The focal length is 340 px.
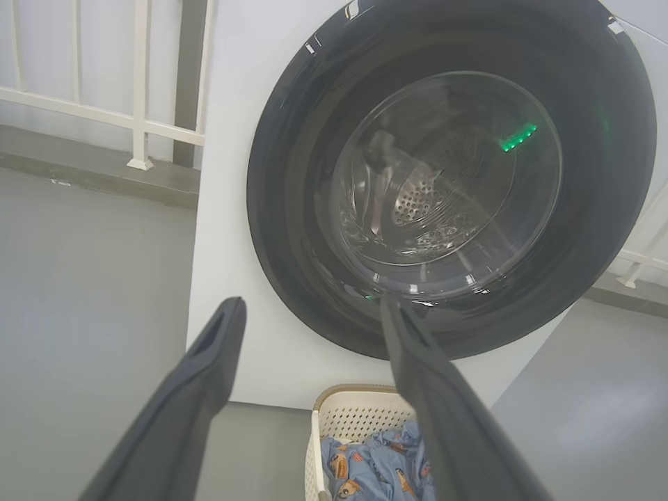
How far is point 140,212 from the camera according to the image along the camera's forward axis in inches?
40.06

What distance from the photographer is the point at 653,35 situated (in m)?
0.344

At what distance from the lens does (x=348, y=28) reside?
0.940 feet

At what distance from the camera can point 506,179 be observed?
43.6 centimetres

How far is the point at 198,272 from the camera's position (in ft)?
1.406

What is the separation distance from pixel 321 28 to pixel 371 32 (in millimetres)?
43

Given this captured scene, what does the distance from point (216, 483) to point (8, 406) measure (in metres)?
0.326

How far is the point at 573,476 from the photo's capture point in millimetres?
666

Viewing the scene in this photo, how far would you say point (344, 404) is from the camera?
0.542 metres

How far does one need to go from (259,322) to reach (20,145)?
1.105m

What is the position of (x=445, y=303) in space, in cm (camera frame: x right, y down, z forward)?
(15.4, 7.2, 48.5)

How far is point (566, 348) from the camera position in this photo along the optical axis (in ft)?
3.466

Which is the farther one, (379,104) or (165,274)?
(165,274)

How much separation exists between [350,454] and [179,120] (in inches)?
38.61

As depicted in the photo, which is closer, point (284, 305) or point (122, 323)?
point (284, 305)

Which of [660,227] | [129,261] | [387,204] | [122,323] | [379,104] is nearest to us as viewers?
[379,104]

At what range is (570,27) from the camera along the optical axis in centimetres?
30.1

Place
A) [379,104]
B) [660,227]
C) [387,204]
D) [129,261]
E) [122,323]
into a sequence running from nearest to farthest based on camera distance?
[379,104]
[387,204]
[122,323]
[129,261]
[660,227]

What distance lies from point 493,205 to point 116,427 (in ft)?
2.044

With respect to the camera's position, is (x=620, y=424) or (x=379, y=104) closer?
(x=379, y=104)

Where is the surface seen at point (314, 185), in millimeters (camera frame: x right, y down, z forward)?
(-22, -73, 384)

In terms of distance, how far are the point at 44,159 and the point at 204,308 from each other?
0.956 m

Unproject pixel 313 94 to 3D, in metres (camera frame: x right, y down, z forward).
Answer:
(-0.019, -0.145, 0.315)
